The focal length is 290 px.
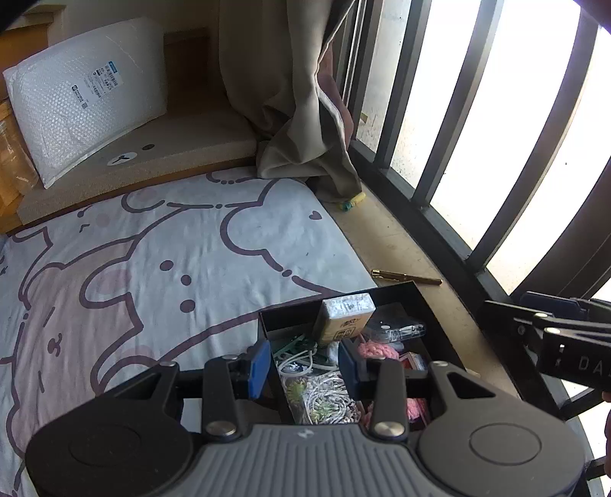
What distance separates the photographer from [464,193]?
38.6cm

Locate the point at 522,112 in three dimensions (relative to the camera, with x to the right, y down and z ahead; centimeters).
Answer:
(28.0, -21.3, 23.7)

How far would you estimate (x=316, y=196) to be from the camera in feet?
1.99

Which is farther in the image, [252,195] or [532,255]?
[252,195]

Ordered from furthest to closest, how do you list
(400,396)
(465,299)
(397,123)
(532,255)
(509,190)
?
1. (397,123)
2. (465,299)
3. (532,255)
4. (509,190)
5. (400,396)

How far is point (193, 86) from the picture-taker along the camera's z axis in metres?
0.76

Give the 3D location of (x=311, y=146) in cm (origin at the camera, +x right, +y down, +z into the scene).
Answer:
(1.2, -24.6, 49.2)

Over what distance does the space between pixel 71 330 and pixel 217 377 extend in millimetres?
362

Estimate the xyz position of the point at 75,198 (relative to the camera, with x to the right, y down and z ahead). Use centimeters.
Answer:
(-45.8, -16.1, 41.5)

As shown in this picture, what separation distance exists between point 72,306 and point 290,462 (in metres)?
0.43

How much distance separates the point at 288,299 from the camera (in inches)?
14.77

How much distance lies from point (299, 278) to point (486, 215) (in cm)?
30.0

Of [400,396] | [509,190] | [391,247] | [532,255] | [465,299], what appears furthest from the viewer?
[391,247]

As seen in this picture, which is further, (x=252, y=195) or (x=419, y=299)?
(x=252, y=195)

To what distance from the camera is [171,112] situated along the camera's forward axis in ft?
2.00

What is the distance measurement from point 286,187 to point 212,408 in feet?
1.68

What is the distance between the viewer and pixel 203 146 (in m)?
0.49

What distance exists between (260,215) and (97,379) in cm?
35.8

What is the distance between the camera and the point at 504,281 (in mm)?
364

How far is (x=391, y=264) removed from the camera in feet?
1.69

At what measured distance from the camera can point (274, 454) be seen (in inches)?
2.06

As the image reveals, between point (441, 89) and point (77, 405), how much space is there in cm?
67.7

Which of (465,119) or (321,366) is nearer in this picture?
(321,366)
